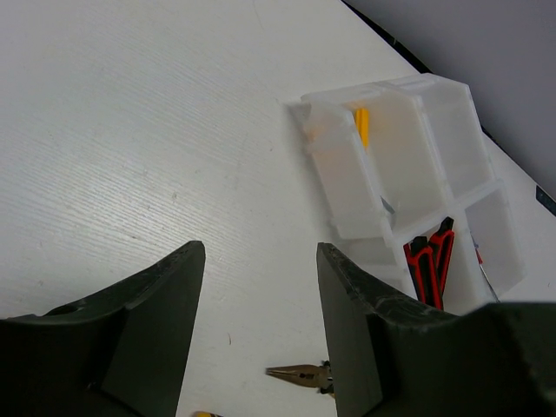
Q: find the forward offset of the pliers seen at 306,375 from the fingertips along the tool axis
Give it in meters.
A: The pliers seen at 306,375 is 0.010m ahead.
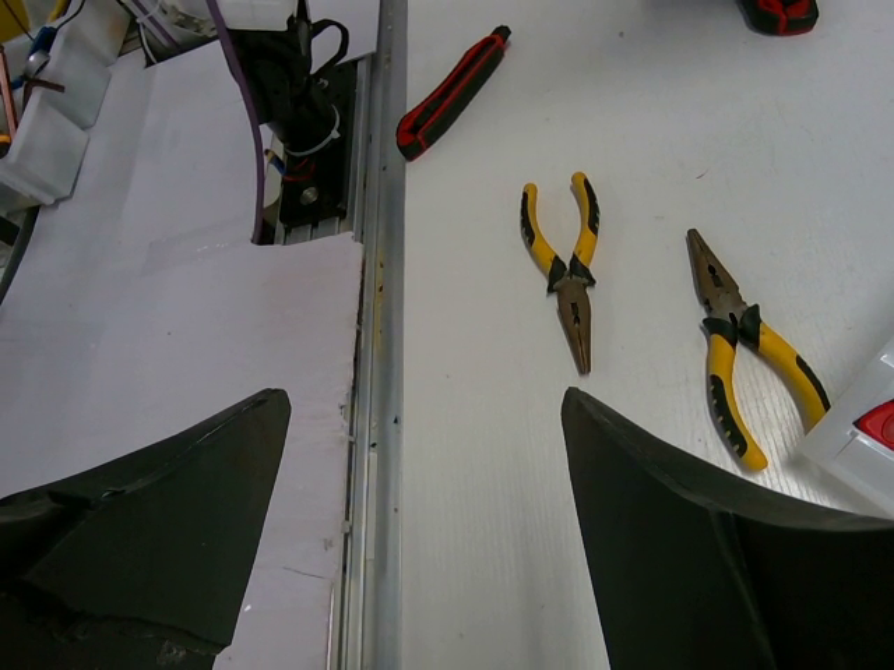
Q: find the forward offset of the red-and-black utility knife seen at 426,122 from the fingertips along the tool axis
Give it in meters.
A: The red-and-black utility knife seen at 426,122 is 0.388m ahead.
